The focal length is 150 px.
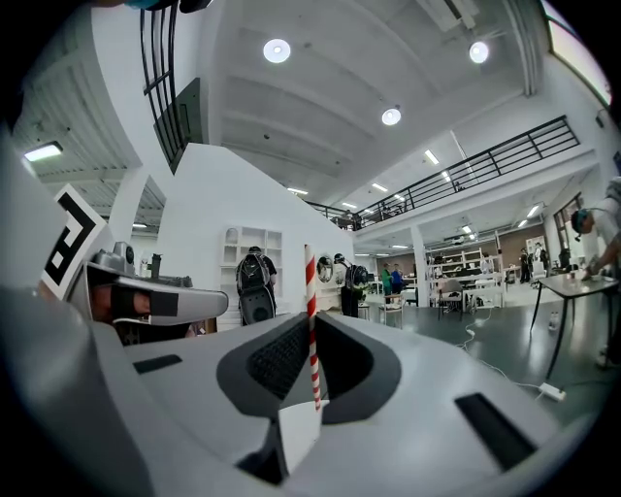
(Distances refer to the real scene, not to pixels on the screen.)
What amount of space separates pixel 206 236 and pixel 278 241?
123.7 centimetres

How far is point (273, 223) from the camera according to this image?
2.692 meters

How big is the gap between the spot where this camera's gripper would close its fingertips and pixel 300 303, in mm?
2767

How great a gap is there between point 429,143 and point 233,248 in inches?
239.11

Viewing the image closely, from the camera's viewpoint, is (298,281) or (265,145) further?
(265,145)

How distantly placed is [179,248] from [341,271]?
2.787 m

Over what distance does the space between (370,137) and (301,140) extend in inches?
108.24

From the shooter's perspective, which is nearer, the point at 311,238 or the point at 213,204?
the point at 213,204

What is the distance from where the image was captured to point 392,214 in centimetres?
513.6

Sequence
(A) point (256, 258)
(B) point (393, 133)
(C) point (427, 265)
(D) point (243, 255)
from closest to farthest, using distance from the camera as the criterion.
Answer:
(A) point (256, 258) < (D) point (243, 255) < (C) point (427, 265) < (B) point (393, 133)

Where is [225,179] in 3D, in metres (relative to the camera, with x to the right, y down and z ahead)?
(-1.647, -1.220, 2.397)

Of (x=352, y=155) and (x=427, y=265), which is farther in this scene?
(x=352, y=155)

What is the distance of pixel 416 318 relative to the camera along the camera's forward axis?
2.731 metres

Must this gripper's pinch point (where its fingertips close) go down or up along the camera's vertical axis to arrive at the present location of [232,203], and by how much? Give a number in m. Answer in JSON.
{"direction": "up", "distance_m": 0.772}

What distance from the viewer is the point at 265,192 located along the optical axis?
276.7cm

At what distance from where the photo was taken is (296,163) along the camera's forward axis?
6.337 m

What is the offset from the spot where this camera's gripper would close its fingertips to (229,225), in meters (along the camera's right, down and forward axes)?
(-1.346, -0.346, 2.075)

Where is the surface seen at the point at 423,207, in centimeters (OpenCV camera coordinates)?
(312.5, -103.2, 350.9)

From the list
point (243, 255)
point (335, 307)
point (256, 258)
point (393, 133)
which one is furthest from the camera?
point (393, 133)

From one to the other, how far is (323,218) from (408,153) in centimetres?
398.6

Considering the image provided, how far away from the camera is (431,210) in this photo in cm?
333.2

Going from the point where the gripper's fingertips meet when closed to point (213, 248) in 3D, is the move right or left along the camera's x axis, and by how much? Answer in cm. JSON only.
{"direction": "left", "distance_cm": 155.8}

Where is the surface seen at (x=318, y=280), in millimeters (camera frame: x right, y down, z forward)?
(120, 751, 2974)

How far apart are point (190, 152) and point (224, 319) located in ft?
10.231

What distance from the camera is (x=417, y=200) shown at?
159.46 inches

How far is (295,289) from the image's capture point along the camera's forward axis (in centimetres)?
264.6

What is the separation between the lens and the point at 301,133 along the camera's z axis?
15.788 ft
